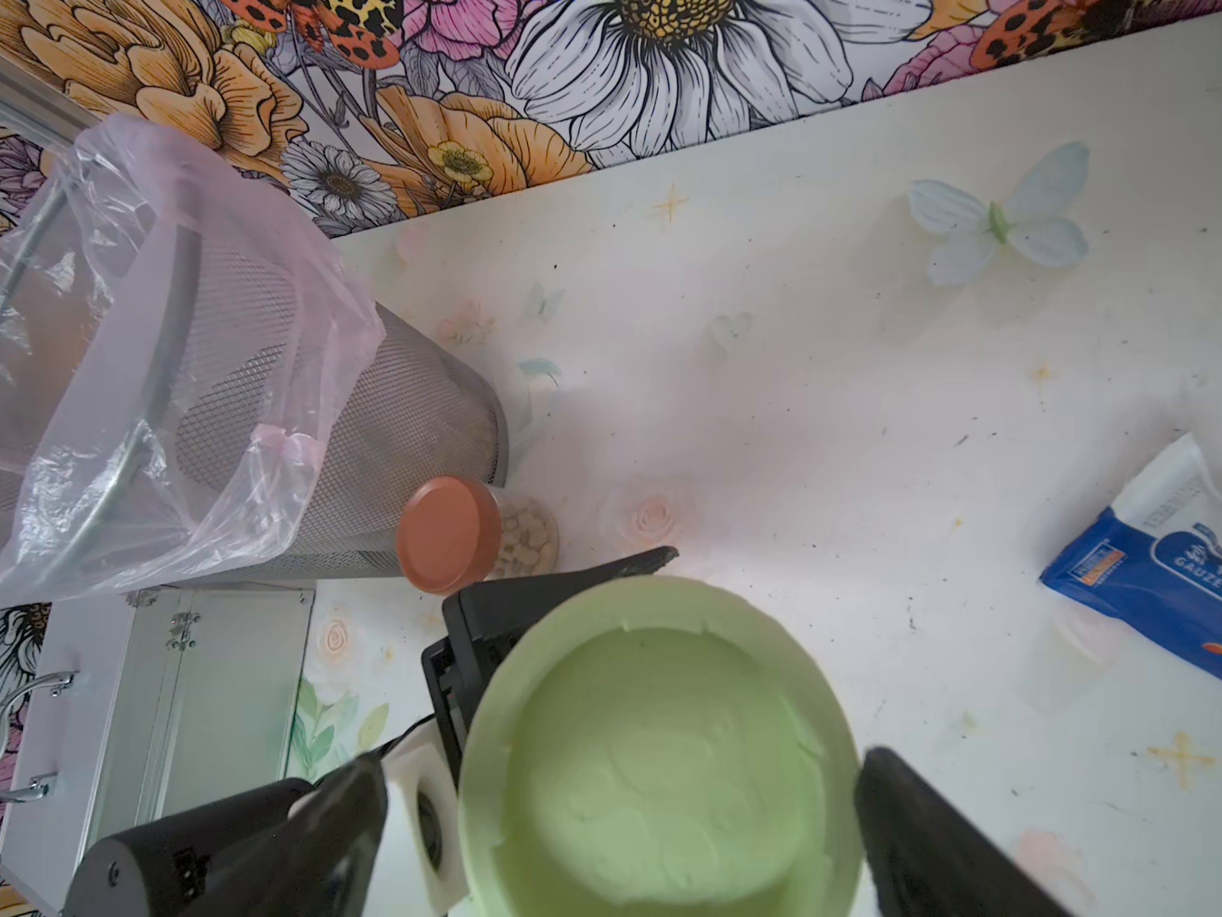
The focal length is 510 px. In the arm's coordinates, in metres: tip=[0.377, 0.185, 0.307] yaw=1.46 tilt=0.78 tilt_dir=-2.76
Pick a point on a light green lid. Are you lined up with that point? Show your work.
Light green lid: pixel (661, 762)
Where the gripper would land if it went straight down: (645, 757)
Error right in the picture ≈ 0.002 m
Error up in the picture ≈ -0.001 m
Picture right, in the arm's axes = (cos(yaw), sin(yaw)) = (cos(1.46), sin(1.46)) = (0.111, 0.994)
Picture up, in the arm's axes = (-sin(yaw), cos(yaw)) = (-0.994, 0.111)
Move = error right · picture right + error up · picture up = 0.002 · (0.111, 0.994) + (-0.001) · (-0.994, 0.111) = (0.001, 0.002) m
Goal = tip + move = (0.377, 0.185) + (0.001, 0.002) = (0.378, 0.187) m
Length of the move = √(0.001² + 0.002²) = 0.002 m
Lined up (within 0.02 m)? 0.002 < 0.02, so yes
